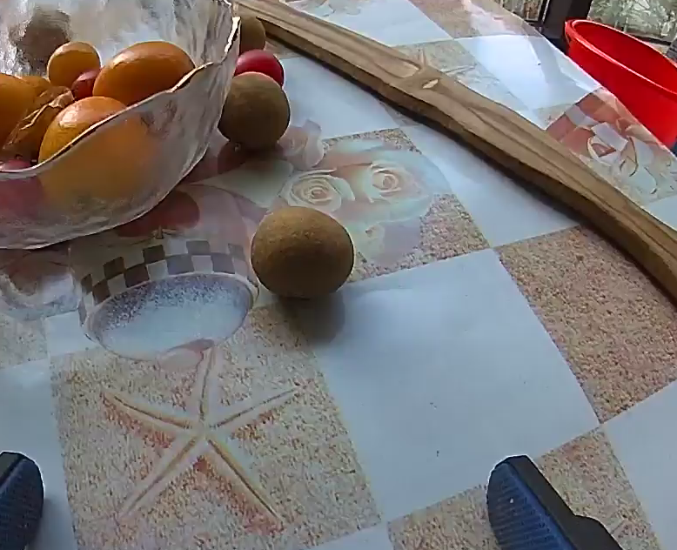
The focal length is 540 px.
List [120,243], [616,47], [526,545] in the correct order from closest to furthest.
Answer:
[526,545], [120,243], [616,47]

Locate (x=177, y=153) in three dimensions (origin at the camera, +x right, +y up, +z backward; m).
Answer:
(-0.041, 0.032, -0.132)

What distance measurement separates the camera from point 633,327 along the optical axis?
15.0cm

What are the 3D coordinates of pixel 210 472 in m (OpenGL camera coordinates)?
(-0.027, -0.043, -0.109)

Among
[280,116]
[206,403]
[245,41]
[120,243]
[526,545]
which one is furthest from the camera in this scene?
[245,41]

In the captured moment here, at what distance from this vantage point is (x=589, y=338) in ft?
0.476

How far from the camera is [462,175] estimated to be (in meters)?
0.183

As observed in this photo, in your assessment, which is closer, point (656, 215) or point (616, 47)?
point (656, 215)

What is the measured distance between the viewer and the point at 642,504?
0.114m

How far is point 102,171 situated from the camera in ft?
0.376

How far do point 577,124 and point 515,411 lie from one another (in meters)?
0.144

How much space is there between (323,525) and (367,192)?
0.342ft

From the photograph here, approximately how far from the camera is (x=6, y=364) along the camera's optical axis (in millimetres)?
118

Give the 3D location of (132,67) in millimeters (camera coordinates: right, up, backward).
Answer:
(-62, 66, -150)

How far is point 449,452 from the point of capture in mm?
120

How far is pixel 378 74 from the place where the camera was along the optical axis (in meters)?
0.204

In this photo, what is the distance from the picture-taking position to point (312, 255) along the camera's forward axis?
0.425ft

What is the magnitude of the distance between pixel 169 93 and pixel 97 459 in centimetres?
8.6

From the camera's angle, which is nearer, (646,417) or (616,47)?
(646,417)

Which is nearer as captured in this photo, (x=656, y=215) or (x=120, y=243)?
(x=120, y=243)

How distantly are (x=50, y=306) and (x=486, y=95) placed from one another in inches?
7.51

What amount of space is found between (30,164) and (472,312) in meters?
0.134

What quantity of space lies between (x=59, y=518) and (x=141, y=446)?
26 mm
